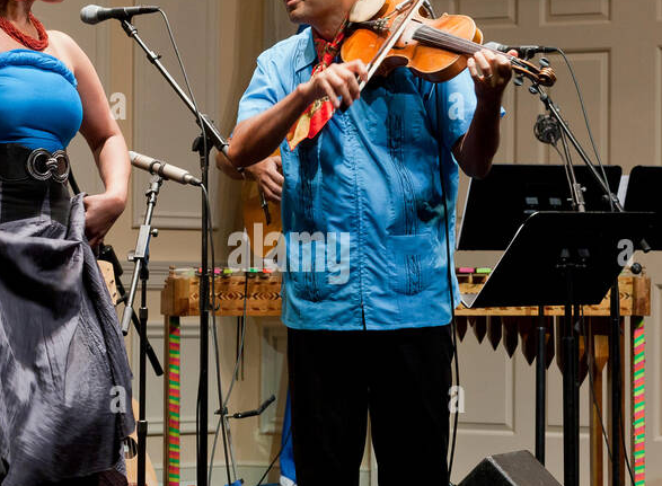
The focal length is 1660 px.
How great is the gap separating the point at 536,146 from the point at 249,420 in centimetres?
199

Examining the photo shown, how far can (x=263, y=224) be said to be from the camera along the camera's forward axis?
25.8 feet

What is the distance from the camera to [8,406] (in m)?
3.43

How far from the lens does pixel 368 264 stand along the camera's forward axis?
3.86m

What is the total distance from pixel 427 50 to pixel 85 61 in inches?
32.7

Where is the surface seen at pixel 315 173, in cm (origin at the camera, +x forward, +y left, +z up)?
(394, 4, 17)

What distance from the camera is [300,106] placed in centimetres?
363

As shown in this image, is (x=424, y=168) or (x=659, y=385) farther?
(x=659, y=385)

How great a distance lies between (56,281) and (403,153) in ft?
2.93

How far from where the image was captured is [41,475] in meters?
3.46

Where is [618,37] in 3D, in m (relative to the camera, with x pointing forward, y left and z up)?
(8.11, -1.39, 0.99)

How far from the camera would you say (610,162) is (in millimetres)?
8097

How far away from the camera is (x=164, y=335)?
7.87 metres

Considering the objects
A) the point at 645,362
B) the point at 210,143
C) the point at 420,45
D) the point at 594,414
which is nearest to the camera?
the point at 420,45

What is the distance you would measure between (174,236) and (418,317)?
4.42m

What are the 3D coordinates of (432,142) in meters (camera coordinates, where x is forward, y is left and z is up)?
(3.97, -0.24, 0.24)

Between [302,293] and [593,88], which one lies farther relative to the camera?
[593,88]

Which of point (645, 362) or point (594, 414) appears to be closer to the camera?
point (594, 414)

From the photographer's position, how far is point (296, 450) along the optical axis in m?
4.00

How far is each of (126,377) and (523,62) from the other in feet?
3.63

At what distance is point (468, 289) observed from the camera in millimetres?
6612

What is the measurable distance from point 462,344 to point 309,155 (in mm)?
4504

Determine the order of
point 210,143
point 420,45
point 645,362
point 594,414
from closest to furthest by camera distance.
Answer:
point 420,45 → point 210,143 → point 594,414 → point 645,362
